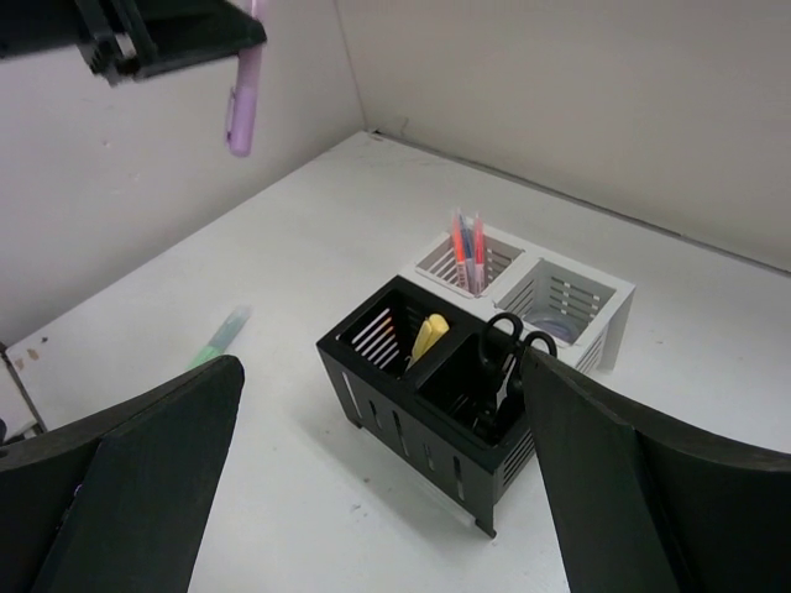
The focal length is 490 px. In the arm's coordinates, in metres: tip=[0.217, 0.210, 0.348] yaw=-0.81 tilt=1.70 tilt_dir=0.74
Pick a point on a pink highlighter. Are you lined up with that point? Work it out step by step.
Pink highlighter: pixel (240, 126)
Spot straight below the gripper: below the picture
Offset right in the picture: about -0.102 m
Offset up in the picture: about 0.221 m
Picture right, in the arm's axes = (cos(yaw), sin(yaw)) = (cos(-0.81), sin(-0.81)) = (0.689, -0.724)
Picture up, in the arm's axes = (-sin(yaw), cos(yaw)) = (0.724, 0.689)
Move = offset right * picture right + offset up * picture up = -0.102 * (0.689, -0.724) + 0.221 * (0.724, 0.689) = (0.090, 0.226) m
Target = tip + move = (0.217, 0.210) + (0.090, 0.226) = (0.307, 0.436) m
Distance to move = sqrt(0.090^2 + 0.226^2) = 0.243 m
Lined up (within 0.02 m)? 0.243 >= 0.02, so no
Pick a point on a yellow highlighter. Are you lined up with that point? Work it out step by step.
Yellow highlighter: pixel (435, 326)
Spot straight below the gripper: below the picture
Offset right in the picture: about 0.010 m
Offset up in the picture: about 0.196 m
Picture right, in the arm's axes = (cos(yaw), sin(yaw)) = (cos(-0.81), sin(-0.81)) = (0.689, -0.724)
Picture up, in the arm's axes = (-sin(yaw), cos(yaw)) = (0.724, 0.689)
Move = offset right * picture right + offset up * picture up = 0.010 * (0.689, -0.724) + 0.196 * (0.724, 0.689) = (0.149, 0.128) m
Target = tip + move = (0.217, 0.210) + (0.149, 0.128) = (0.366, 0.338) m
Distance to move = sqrt(0.149^2 + 0.128^2) = 0.196 m
Lined up (within 0.02 m)? 0.196 >= 0.02, so no
